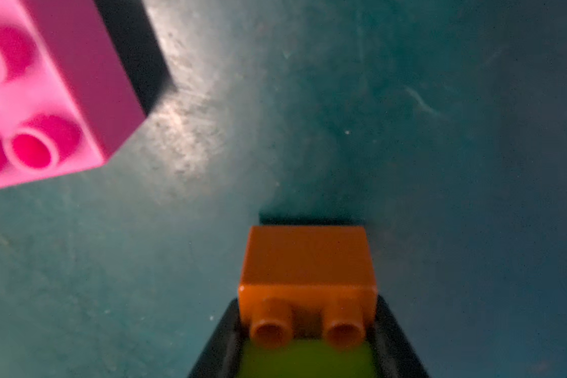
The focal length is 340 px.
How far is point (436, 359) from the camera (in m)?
0.123
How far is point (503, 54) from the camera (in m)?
0.077
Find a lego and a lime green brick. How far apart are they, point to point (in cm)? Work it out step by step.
Lego: at (5, 73), depth ≈ 5.6 cm
Lime green brick: at (304, 365), depth ≈ 7.4 cm
Gap in the image plane ≈ 7.5 cm
Depth gap = 7.4 − 5.6 = 1.8 cm
Total distance = √(gap in the image plane² + depth gap²) = √(7.5² + 1.8²) = 7.7 cm
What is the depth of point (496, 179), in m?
0.091
